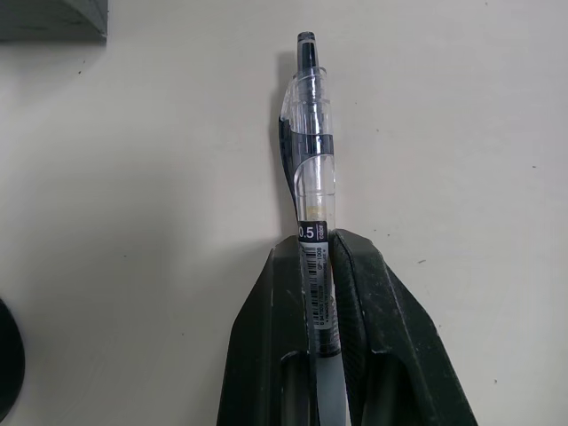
camera range to the point at (x=441, y=40)	4 in.
foreground pick, the point at (x=293, y=261) vs the point at (x=228, y=279)	The point at (x=293, y=261).
the point at (x=280, y=20) z-depth	4 in.
the point at (x=510, y=284) depth	4 in.
